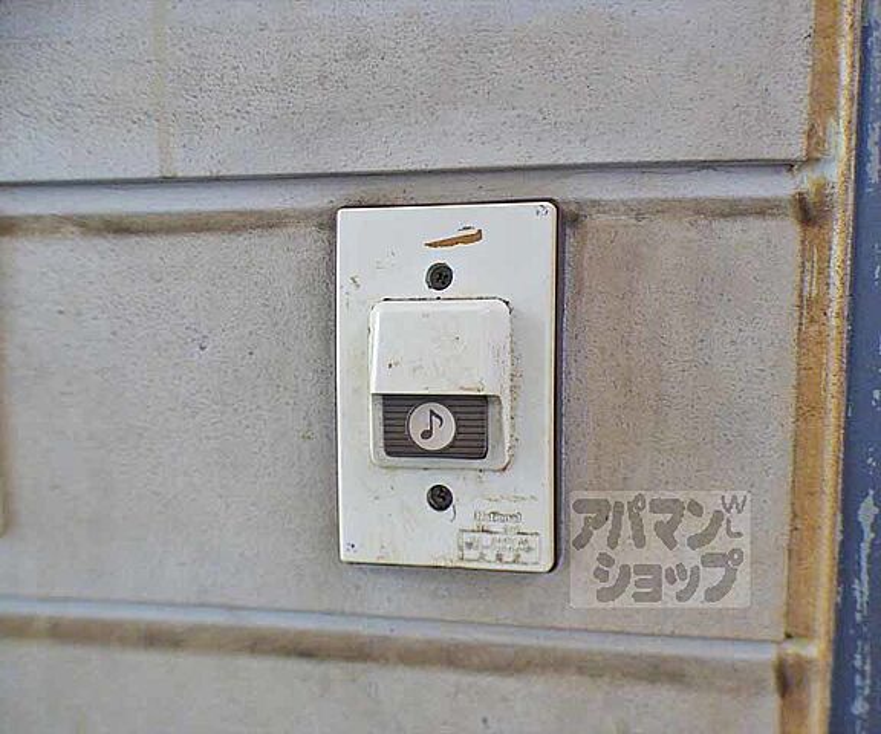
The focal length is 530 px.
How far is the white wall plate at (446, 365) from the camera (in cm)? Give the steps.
Opposite edges: (446, 205), (446, 567)
True size ≈ 11.7 cm
Apparent size = 567 − 205 = 362 px
Depth = focal length × true size ÷ apparent size = 530 × 11.7 ÷ 362 = 17.1 cm
